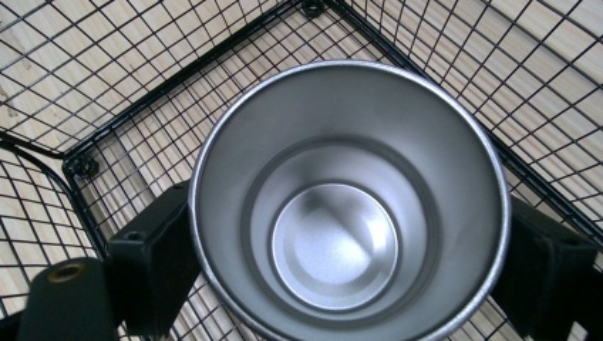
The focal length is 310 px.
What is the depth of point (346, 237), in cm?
10.9
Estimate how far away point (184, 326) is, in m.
0.157
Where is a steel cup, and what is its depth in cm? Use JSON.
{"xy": [334, 242], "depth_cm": 10.8}
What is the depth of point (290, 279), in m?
0.102
